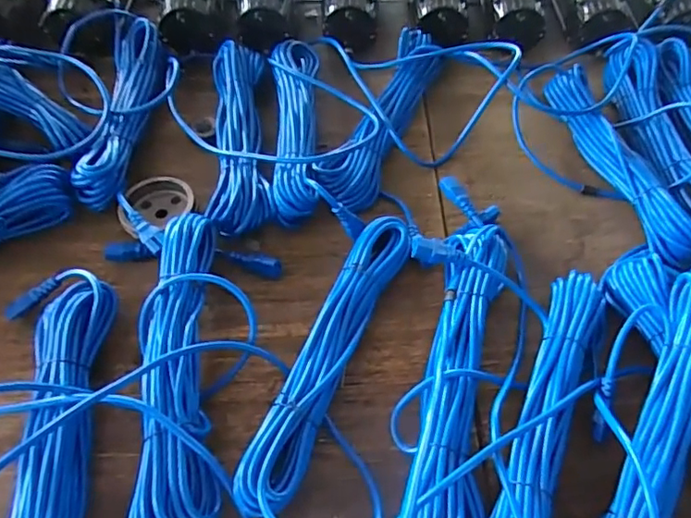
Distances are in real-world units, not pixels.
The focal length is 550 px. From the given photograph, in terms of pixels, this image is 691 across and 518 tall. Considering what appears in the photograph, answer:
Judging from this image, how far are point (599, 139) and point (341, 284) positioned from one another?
0.429m

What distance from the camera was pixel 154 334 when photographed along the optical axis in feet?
1.892

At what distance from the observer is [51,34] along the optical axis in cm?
88.4

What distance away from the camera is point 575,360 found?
54.4cm

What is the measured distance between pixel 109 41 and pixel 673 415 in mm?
923

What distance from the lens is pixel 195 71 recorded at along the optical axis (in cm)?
91.1

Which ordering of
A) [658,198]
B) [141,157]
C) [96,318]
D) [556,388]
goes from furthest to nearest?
[141,157] → [658,198] → [96,318] → [556,388]

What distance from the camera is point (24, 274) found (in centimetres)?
69.2

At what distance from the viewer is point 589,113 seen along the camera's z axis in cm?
75.8

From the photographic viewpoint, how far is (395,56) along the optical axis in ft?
2.809

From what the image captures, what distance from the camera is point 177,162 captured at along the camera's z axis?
0.788 m

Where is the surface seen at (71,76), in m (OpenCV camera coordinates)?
(-0.420, -0.282, 0.880)

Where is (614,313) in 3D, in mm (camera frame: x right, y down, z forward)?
(308, 62, 600)

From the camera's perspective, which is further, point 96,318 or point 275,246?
point 275,246

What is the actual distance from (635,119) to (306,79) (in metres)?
0.496

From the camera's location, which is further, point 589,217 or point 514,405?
point 589,217

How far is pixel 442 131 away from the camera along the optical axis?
0.811 m

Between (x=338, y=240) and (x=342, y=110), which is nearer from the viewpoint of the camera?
(x=338, y=240)

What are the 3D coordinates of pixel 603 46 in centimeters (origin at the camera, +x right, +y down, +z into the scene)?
(42.6, -35.1, 86.9)

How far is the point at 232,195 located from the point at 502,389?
391mm

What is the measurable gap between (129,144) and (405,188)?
0.372 m

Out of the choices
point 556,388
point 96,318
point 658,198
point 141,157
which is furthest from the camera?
point 141,157

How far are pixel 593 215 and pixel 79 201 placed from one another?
665 millimetres
